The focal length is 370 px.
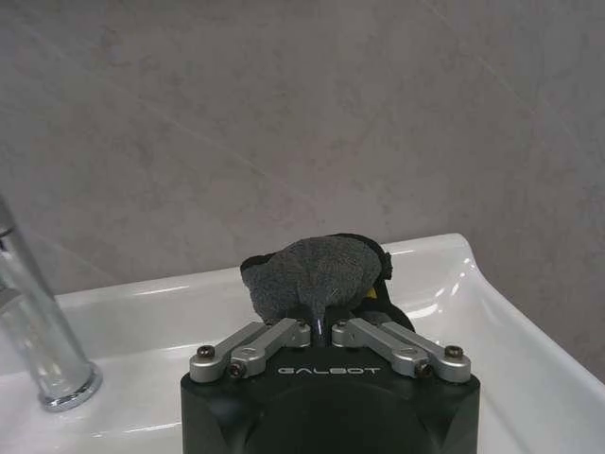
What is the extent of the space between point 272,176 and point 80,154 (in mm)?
172

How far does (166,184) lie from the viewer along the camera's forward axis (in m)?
0.346

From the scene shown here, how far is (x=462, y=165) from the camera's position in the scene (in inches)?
14.79

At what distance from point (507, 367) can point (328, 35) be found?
0.306m

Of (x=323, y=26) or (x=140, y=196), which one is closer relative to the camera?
(x=323, y=26)

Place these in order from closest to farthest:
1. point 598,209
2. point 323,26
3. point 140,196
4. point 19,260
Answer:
point 19,260 < point 323,26 < point 140,196 < point 598,209

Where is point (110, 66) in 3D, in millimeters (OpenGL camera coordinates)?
(-156, 135, -302)

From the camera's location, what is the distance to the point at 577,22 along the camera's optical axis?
0.336 m

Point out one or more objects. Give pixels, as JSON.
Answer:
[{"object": "towel", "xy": [318, 269]}]

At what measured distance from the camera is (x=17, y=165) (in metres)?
0.322

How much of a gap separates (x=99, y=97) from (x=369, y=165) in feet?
0.816

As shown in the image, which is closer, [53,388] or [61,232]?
[53,388]

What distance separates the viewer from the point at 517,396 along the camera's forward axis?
0.265 meters

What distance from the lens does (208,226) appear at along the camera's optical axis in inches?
14.43

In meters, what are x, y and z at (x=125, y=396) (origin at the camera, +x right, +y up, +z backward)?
(-0.158, -0.152, -0.333)

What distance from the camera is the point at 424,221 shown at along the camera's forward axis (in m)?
0.395

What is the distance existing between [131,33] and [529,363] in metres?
0.403

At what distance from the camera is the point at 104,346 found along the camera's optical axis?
1.205 ft
